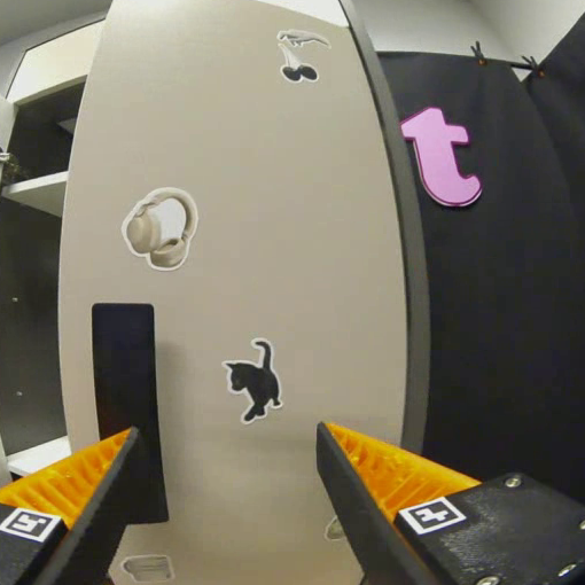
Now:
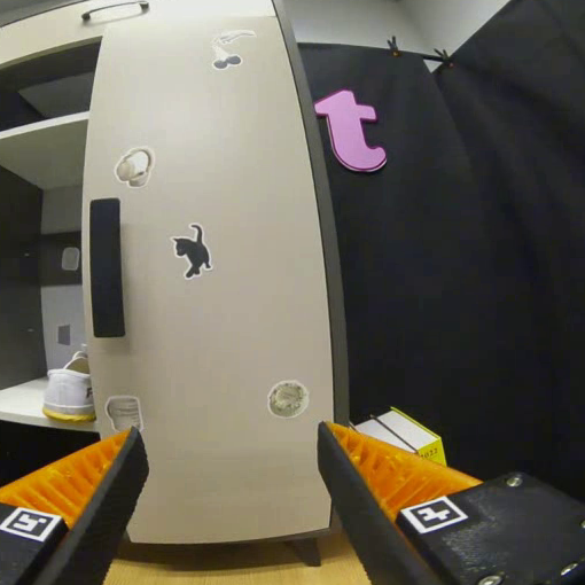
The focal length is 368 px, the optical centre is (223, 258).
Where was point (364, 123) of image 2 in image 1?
[455, 147]
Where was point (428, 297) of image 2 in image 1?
[515, 352]
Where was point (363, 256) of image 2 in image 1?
[451, 306]
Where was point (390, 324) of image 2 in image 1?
[472, 382]
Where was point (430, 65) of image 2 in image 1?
[519, 75]
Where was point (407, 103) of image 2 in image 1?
[501, 122]
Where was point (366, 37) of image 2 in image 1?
[446, 43]
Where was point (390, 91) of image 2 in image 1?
[481, 107]
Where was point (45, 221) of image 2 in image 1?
hidden
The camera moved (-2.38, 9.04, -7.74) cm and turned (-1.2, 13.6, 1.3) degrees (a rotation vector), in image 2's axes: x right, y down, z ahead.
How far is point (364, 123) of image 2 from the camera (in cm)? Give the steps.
Match in image 1: (455, 147)
Lens distortion: too large to triangulate
Depth by eye ≈ 85.2 cm
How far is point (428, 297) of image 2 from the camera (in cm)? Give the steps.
Match in image 1: (515, 352)
Lens distortion: too large to triangulate
Depth by eye ≈ 77.0 cm
